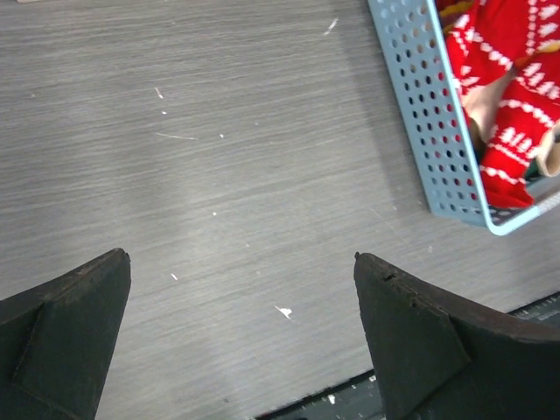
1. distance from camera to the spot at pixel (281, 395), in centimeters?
39.8 centimeters
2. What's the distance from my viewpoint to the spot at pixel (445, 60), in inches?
13.1 inches
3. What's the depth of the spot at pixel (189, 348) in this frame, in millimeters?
356 millimeters
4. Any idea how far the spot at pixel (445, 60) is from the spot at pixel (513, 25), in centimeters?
7.6 centimeters
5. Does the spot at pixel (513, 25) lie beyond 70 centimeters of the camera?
no
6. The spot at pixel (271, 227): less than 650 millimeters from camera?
yes
